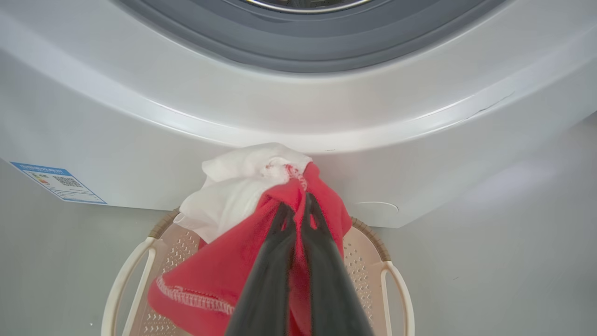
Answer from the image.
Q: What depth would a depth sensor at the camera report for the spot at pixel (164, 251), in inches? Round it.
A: 11
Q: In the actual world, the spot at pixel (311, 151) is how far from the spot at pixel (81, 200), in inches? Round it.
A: 15
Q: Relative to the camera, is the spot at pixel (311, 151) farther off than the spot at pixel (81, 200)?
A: No
